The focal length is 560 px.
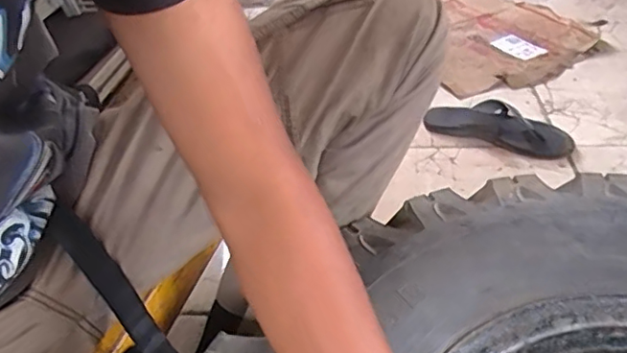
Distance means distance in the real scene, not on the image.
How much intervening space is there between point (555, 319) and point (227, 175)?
336 millimetres

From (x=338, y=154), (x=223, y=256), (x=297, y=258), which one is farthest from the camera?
(x=223, y=256)

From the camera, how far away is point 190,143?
33.9 centimetres

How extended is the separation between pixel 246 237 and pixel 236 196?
0.091 ft

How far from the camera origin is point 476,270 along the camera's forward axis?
0.512 meters

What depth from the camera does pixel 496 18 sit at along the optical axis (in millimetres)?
1411

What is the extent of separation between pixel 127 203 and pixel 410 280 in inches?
9.85

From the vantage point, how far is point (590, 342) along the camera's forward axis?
50.6cm

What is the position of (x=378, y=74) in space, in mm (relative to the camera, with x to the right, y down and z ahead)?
(57, -90, 493)

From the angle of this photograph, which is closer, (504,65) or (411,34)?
(411,34)

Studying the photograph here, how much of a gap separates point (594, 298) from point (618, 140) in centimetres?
59.3

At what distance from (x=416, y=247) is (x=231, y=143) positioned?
26.1cm

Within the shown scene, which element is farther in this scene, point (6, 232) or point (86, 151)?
point (86, 151)

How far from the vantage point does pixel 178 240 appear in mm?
472

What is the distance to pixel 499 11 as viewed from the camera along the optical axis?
1.451m

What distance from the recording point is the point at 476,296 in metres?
0.501

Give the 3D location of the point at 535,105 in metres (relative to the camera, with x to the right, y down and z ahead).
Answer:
(0.437, -0.139, 1.104)

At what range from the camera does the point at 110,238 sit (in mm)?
443

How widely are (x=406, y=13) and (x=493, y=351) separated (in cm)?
30.0

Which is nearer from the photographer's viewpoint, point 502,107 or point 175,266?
point 175,266

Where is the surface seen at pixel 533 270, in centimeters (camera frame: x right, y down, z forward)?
(20.3, 8.7, 51.8)

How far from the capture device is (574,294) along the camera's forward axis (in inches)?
20.05

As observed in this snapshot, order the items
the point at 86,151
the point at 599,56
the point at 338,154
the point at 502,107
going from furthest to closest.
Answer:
the point at 599,56 > the point at 502,107 > the point at 338,154 > the point at 86,151
